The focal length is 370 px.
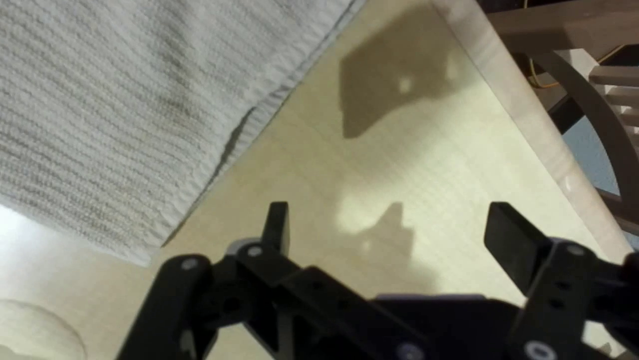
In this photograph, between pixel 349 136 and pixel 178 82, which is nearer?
pixel 178 82

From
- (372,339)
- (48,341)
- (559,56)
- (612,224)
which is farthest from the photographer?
(559,56)

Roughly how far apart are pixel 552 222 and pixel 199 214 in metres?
0.256

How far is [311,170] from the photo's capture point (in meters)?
0.225

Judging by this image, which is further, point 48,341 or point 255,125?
point 48,341

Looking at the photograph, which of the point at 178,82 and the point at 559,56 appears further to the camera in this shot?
the point at 559,56

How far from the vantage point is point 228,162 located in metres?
0.212

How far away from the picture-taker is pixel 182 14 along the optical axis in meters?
0.180

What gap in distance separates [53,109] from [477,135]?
0.795 ft

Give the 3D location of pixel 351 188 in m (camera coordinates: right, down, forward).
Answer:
(0.019, 0.005, 0.235)

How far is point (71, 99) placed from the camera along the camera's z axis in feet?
0.606

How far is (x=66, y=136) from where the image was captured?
0.191 metres

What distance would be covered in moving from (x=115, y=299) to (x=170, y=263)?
161 mm

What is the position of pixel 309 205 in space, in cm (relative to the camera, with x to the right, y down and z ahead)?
(-0.7, 1.5, 23.4)

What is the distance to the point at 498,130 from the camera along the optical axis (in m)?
0.239

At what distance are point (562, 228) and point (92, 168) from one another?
325mm

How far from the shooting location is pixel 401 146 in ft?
0.755

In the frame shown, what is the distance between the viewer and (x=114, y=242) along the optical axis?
218mm

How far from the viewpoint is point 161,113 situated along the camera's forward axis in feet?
0.641

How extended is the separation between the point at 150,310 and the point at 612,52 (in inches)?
22.90

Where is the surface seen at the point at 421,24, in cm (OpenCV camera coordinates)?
(5.6, -8.7, 20.4)

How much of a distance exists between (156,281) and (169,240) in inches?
5.27

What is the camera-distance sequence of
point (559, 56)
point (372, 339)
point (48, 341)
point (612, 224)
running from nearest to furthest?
1. point (372, 339)
2. point (48, 341)
3. point (612, 224)
4. point (559, 56)
